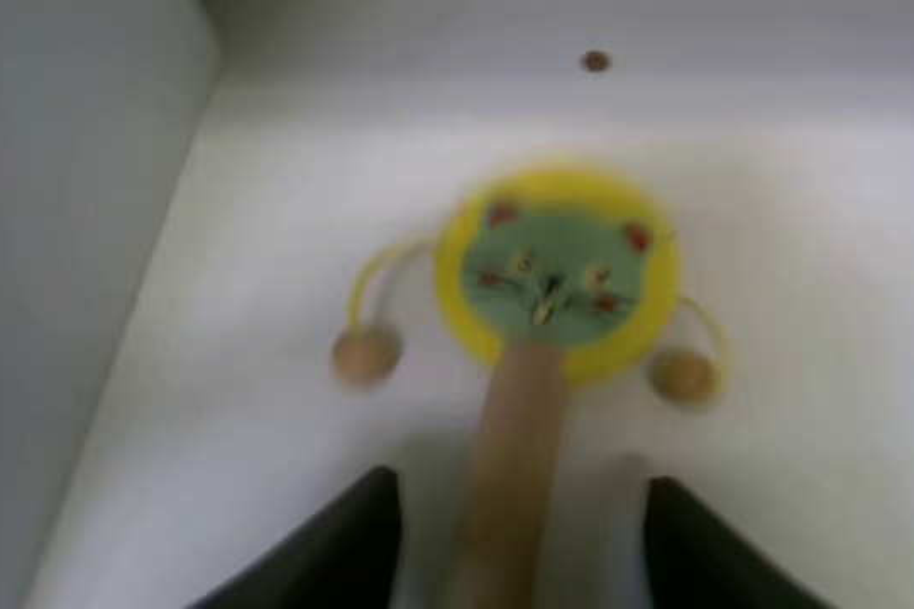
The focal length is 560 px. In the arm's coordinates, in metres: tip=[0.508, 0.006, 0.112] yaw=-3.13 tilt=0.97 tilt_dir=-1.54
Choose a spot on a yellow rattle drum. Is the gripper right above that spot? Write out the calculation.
Yellow rattle drum: pixel (557, 269)
Going straight down, the gripper lands at: (531, 484)
Error right in the picture ≈ 0.005 m
Error up in the picture ≈ 0.047 m
Picture right, in the arm's axes = (cos(yaw), sin(yaw)) = (cos(-3.13), sin(-3.13)) = (-1.000, -0.012)
Picture up, in the arm's axes = (-sin(yaw), cos(yaw)) = (0.012, -1.000)
Move = error right × picture right + error up × picture up = 0.005 × (-1.000, -0.012) + 0.047 × (0.012, -1.000) = (-0.004, -0.047) m
Target = tip + move = (0.508, 0.006) + (-0.004, -0.047) = (0.504, -0.041) m
Distance to move = √((-0.004)² + (-0.047)²) = 0.047 m
Lined up (within 0.02 m)? 0.047 ≥ 0.02, so no
